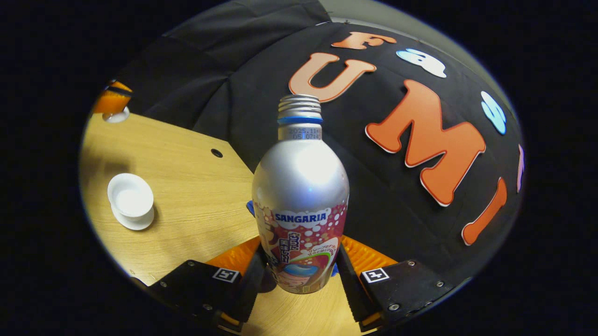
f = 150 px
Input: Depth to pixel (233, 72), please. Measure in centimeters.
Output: 53.6
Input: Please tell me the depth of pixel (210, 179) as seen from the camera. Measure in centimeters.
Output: 34.3
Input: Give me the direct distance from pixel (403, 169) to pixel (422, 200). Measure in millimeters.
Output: 111
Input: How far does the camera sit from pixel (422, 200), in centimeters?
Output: 28.5
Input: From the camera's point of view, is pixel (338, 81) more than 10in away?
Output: Yep
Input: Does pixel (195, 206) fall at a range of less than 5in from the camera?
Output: Nope
